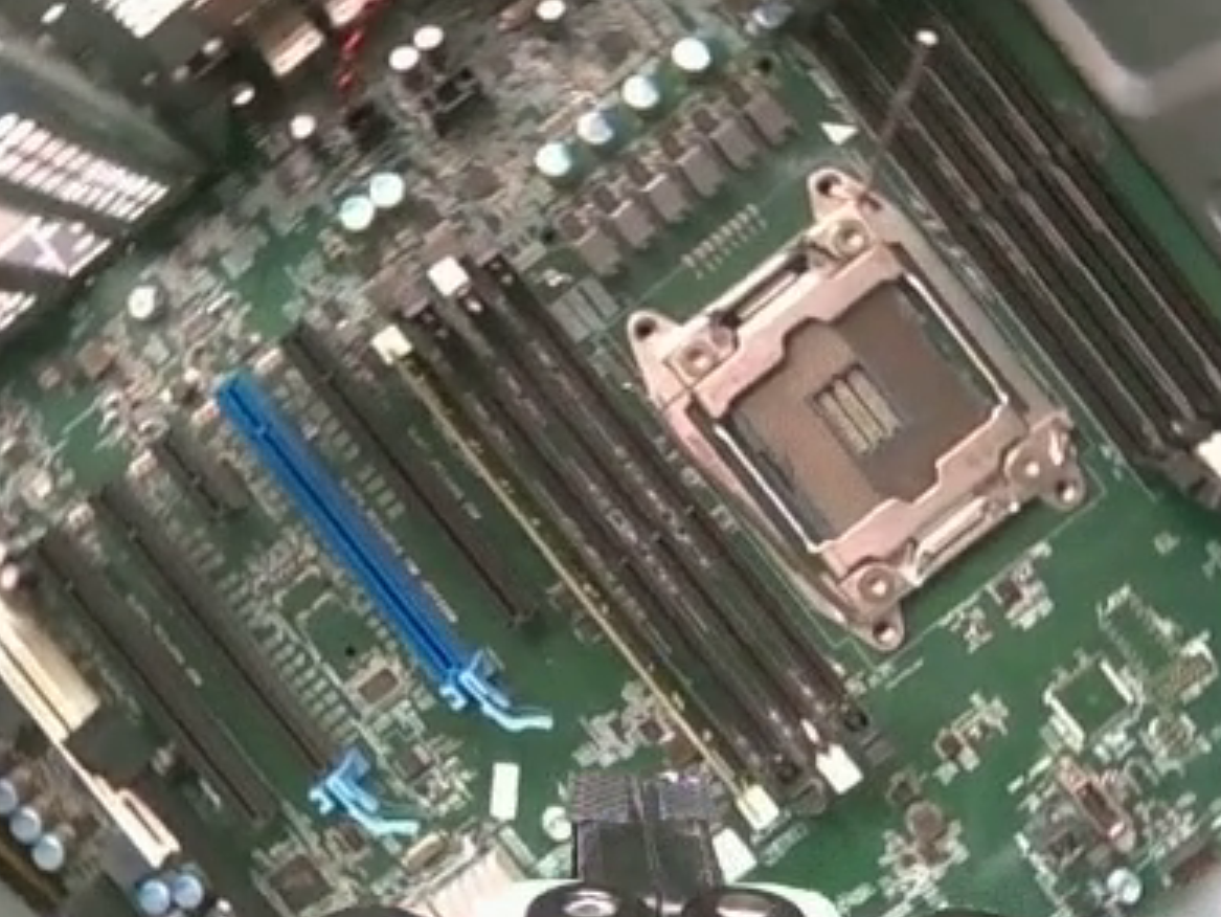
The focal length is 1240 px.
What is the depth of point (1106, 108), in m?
0.304
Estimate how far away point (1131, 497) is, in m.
0.308
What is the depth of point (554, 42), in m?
0.306
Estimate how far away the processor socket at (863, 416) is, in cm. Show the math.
Real size ≈ 8.5 cm
Endpoints: (751, 273), (966, 547)
Size in pixels = √((966 − 751)² + (547 − 273)²) = 348 px
Distance from the camera = focal length × real size / size in pixels = 1240 × 8.5 / 348 = 30.3 cm
